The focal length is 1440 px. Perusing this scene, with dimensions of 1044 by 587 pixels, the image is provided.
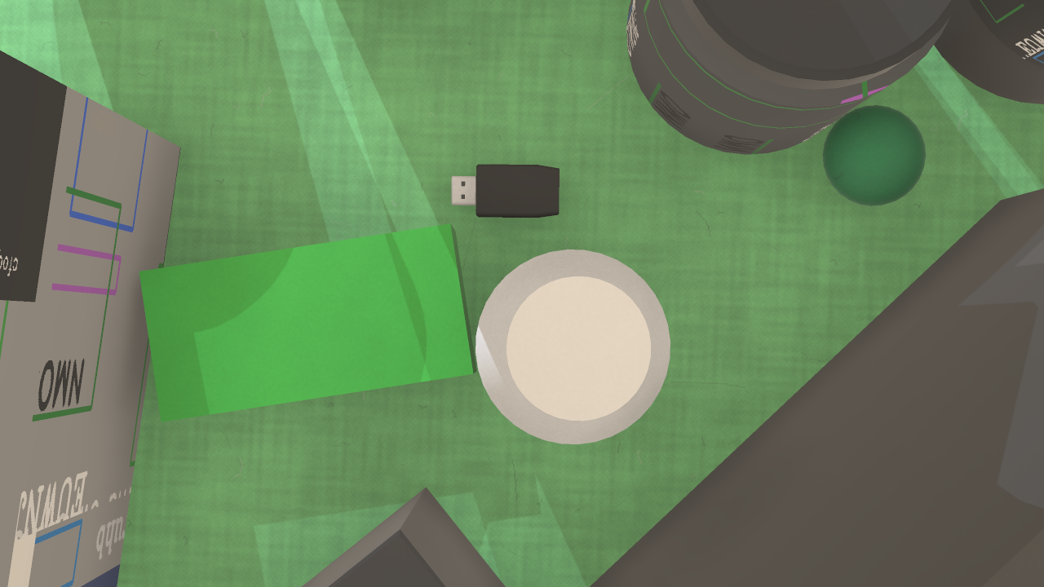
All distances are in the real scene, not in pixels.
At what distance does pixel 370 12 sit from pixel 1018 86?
0.597ft

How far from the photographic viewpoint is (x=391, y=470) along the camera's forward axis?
41.0 centimetres

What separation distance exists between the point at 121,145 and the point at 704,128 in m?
0.15

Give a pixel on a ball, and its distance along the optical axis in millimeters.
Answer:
[873,155], 385 millimeters

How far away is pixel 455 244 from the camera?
1.300ft

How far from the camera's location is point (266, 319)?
382 mm

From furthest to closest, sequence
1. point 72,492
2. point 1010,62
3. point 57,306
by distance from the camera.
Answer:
point 1010,62 → point 72,492 → point 57,306

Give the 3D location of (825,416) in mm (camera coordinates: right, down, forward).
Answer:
(74, 30, 354)

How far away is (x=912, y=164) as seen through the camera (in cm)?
38.7

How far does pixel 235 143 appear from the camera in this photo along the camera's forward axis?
0.41 metres

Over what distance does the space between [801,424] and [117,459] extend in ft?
0.60

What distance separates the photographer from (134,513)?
0.41 meters

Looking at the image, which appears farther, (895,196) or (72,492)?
(895,196)

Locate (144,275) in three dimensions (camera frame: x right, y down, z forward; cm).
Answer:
(-10.0, -0.5, 38.2)

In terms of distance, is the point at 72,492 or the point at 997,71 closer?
the point at 72,492

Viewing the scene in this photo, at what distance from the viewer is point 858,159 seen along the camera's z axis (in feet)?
1.27

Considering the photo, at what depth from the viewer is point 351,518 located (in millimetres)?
409

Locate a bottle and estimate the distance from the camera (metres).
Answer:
[572, 346], 0.299 metres

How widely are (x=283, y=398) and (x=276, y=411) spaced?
30 millimetres
